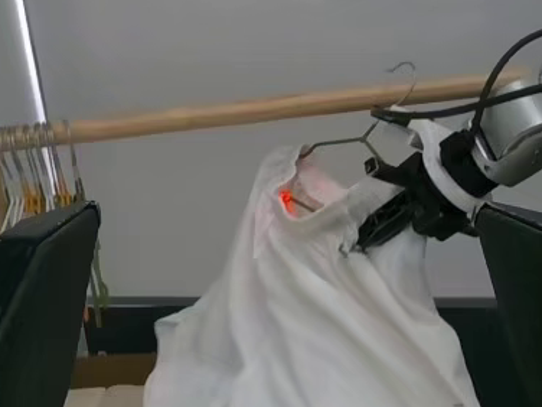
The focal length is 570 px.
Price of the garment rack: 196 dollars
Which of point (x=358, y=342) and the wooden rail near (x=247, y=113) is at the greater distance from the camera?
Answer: wooden rail near (x=247, y=113)
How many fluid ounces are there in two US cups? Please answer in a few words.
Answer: 16 US fluid ounces
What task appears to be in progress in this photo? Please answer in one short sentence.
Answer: A robot appears to be handling a white garment and a hanger near a clothes rail.
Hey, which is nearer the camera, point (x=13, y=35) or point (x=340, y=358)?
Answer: point (x=340, y=358)
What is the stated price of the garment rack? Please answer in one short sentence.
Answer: The stated price of the garment rack is 196 dollars.
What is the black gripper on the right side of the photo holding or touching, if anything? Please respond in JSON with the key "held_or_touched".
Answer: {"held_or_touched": "white garment"}
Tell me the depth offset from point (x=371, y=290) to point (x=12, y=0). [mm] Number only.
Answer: 714
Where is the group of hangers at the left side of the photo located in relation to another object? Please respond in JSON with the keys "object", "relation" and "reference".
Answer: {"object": "group of hangers", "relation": "on", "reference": "wooden rod"}
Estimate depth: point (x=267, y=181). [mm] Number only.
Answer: 624
